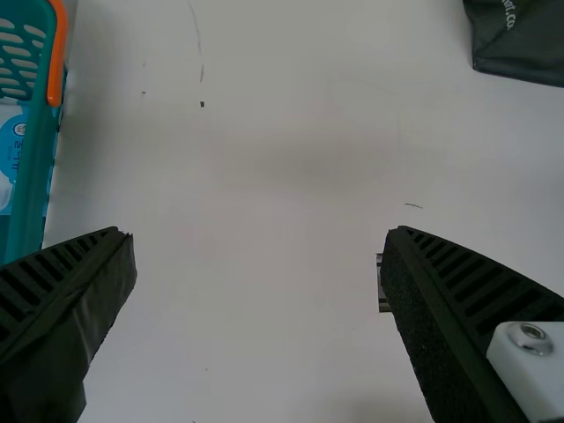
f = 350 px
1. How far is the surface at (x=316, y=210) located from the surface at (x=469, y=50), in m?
Around 0.323 m
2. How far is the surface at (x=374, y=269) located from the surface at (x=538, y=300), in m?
Around 0.293 m
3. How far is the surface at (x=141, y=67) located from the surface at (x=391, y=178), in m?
Around 0.295 m
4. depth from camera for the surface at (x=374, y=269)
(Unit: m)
Around 0.362 m
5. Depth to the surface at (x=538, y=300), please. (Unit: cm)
Around 7.5 cm
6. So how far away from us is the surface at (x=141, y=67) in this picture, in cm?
Around 35.2 cm
